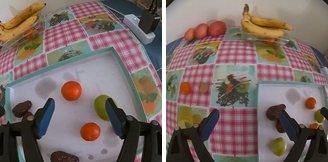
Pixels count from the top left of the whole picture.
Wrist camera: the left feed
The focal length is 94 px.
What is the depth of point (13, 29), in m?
0.249
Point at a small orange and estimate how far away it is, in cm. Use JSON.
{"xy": [90, 131], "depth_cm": 13.3}
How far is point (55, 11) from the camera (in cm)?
33.4
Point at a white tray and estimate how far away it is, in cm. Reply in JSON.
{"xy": [124, 68], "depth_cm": 17.1}
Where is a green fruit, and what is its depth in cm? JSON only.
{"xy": [101, 107], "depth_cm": 14.3}
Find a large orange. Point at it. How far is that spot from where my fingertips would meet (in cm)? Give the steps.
Where the fingertips would meet: pixel (80, 101), depth ≈ 12.9 cm
Large orange: pixel (71, 90), depth ≈ 16.3 cm
Forward = object depth - fingertip depth = 16.3 - 12.9 = 3.4 cm
Right of the fingertips ≈ -1.5 cm
Down from the fingertips ≈ -1.0 cm
Distance = √(forward² + right² + down²) = √(3.4² + (-1.5)² + (-1.0)²) = 3.8 cm
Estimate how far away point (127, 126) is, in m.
0.065
